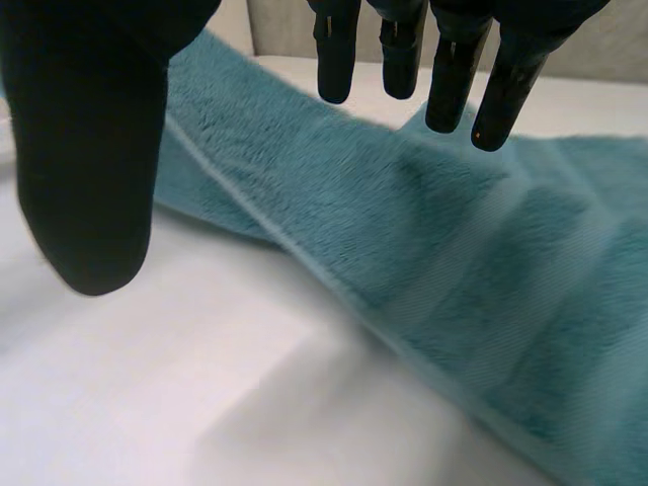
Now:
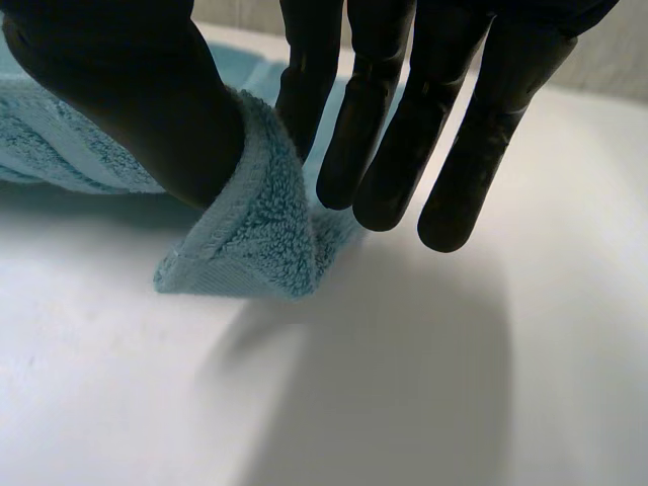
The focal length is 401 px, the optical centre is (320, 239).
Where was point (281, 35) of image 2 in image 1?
[540, 76]
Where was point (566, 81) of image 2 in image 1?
out of view
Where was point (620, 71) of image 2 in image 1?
out of view
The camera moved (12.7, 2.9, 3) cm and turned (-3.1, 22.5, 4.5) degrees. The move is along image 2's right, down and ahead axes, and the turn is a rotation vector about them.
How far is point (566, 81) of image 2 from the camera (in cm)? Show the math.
Same point in image 1: out of view, so can't triangulate
Depth by eye ≈ 56.8 cm
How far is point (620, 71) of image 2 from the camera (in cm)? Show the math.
Same point in image 1: out of view, so can't triangulate
Depth by eye ≈ 54.2 cm
